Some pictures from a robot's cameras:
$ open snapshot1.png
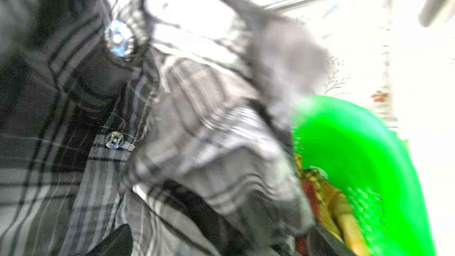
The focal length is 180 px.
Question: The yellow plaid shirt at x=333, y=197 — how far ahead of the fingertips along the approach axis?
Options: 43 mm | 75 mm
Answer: 75 mm

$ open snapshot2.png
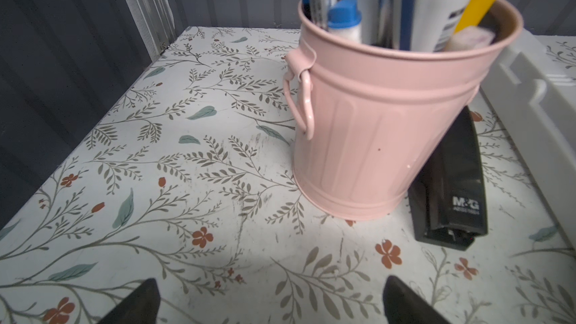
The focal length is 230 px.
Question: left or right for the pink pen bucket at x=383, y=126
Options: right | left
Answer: right

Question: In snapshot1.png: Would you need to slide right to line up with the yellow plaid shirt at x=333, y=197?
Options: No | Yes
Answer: Yes

